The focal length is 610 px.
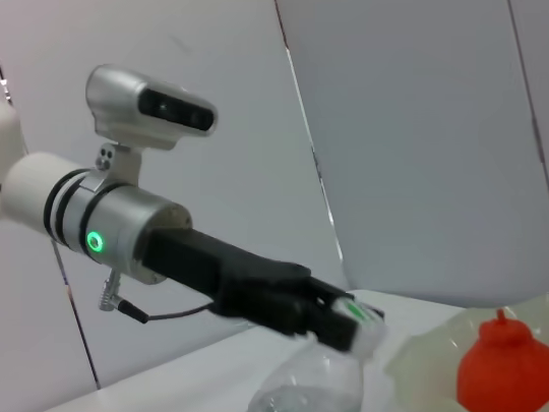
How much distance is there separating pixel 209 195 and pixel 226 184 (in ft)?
0.10

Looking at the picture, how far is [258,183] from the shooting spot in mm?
929

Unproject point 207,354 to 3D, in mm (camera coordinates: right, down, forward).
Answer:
(-92, 205, 850)

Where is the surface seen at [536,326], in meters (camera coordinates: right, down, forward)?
(0.229, 0.105, 0.537)

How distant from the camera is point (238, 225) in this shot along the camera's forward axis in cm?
91.8

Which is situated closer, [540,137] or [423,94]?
[540,137]

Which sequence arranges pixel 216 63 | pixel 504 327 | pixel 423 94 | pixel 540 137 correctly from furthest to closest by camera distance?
pixel 216 63 > pixel 423 94 > pixel 540 137 > pixel 504 327

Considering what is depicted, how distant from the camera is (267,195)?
936mm

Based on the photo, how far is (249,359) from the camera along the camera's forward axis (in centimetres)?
78.2

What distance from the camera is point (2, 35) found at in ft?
2.57

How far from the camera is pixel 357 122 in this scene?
854 millimetres

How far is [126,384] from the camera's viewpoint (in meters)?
0.82

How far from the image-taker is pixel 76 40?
0.82 meters

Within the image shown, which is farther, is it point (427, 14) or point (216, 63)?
point (216, 63)

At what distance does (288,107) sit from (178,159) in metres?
0.19

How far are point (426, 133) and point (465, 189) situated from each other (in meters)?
0.08

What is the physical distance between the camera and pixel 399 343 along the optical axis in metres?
0.69

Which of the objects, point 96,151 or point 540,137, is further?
point 96,151

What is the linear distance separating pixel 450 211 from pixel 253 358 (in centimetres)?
30.8

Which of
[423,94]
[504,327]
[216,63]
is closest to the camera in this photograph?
[504,327]

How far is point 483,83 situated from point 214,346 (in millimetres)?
506

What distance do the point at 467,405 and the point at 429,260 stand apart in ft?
1.18

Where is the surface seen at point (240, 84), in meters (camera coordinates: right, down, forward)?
(-0.050, -0.179, 0.912)
